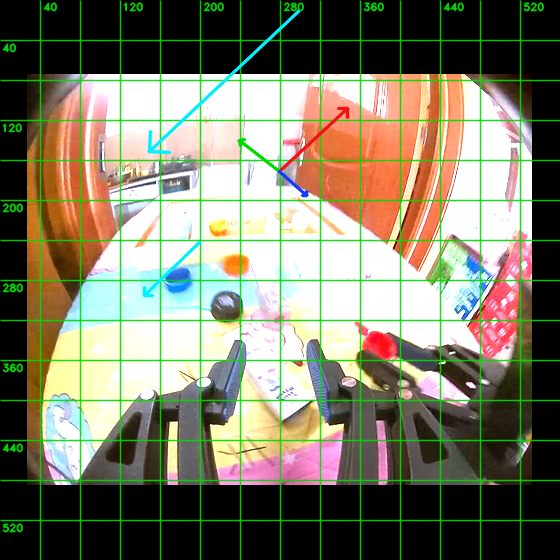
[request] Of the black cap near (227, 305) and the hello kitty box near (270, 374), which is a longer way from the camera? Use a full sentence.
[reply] As for the black cap near (227, 305) and the hello kitty box near (270, 374), the farther away is the black cap.
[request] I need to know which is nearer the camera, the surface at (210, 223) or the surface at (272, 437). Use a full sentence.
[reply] Of the surface at (210, 223) and the surface at (272, 437), the lower depth value goes to the surface at (272, 437).
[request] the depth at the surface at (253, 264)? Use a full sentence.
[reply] The camera's distance to the surface at (253, 264) comes out to 20.7 cm.
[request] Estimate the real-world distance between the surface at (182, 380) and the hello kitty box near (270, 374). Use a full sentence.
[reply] distance from the surface at (182, 380) to the hello kitty box near (270, 374) is roughly 6.5 cm
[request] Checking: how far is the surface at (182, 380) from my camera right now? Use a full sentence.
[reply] From the lens, the surface at (182, 380) is about 11.8 cm away.
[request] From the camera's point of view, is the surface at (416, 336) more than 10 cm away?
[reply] Yes
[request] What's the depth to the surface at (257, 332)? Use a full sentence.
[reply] The camera is separated from the surface at (257, 332) by 14.8 cm.
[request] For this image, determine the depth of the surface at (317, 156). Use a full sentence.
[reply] In camera coordinates, the surface at (317, 156) has a depth of 85.3 cm.
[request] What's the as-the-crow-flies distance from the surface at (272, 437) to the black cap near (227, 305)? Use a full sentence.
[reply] The vector from the surface at (272, 437) to the black cap near (227, 305) has a length of 11.2 cm.
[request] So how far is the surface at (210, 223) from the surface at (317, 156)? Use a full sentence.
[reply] The 3D distance between the surface at (210, 223) and the surface at (317, 156) comes to 92.0 cm.
